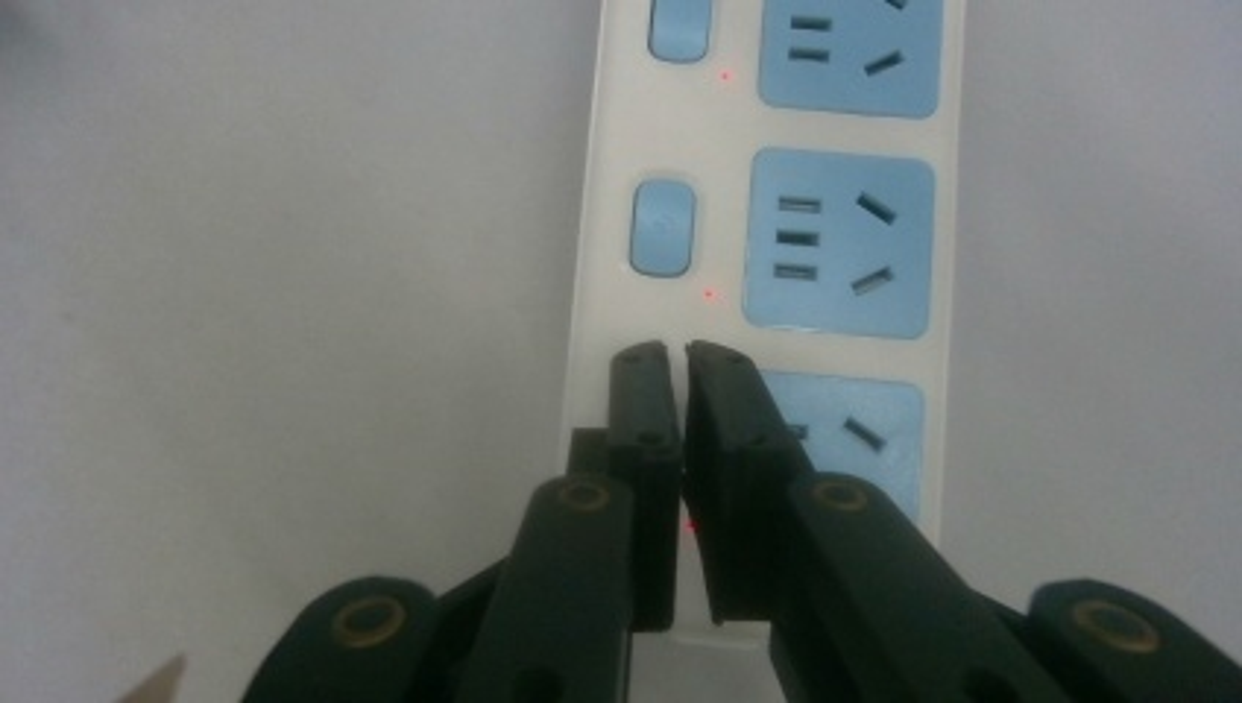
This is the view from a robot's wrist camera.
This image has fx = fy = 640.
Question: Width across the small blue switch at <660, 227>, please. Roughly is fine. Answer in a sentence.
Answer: That'd be about 0.01 m.

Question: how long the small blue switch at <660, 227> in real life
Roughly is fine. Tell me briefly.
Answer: 0.02 m end to end.

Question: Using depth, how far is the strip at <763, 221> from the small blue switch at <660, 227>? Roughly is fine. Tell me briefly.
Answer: Around 0.02 m, point to point.

